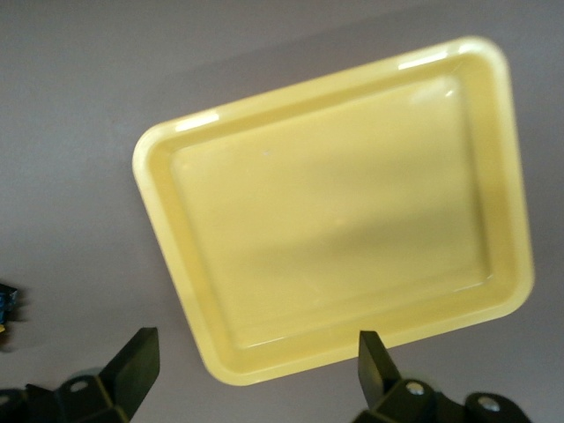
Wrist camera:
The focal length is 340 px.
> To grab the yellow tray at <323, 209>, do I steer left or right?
right
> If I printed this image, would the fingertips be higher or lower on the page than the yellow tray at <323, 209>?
lower
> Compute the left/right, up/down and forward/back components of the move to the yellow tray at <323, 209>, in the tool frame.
right by 2.0in, up by 1.7in, forward by 7.1in
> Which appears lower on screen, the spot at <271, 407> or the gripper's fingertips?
the spot at <271, 407>
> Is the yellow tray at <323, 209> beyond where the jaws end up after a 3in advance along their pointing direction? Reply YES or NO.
YES
